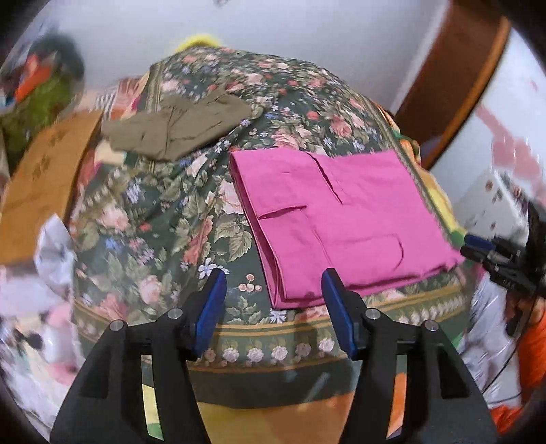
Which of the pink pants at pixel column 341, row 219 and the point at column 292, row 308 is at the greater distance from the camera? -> The pink pants at pixel column 341, row 219.
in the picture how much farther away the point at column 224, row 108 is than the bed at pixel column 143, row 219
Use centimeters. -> About 14.3 cm.
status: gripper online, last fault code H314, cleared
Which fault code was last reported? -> The last fault code reported was H314.
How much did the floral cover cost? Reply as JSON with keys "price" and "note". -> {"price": null, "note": "can't tell the price from a photo"}
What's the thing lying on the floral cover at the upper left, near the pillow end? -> a crumpled olive-tan cloth
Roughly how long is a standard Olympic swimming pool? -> 50 metres
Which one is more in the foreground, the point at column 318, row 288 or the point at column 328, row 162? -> The point at column 318, row 288 is nearer.
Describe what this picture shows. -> A wide-angle view of a bed with a dark floral cover, with folded fabric items lying on it and black gripper fingers at the bottom edge.
